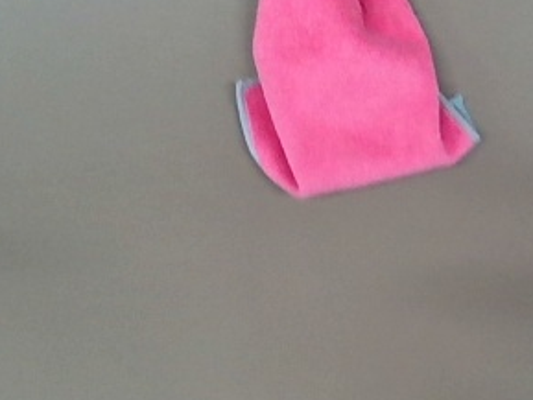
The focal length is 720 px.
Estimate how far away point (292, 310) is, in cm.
58.4
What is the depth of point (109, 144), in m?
0.544
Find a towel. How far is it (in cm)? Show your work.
Position in the image: (343, 113)
Endpoints: (238, 105), (411, 11)
Apparent size = √((411 − 238)² + (105 − 11)²) = 197 px
Actual size ≈ 14.4 cm
Distance from the camera = focal length × actual size / apparent size = 720 × 14.4 / 197 = 52.6 cm
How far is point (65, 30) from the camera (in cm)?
51.9
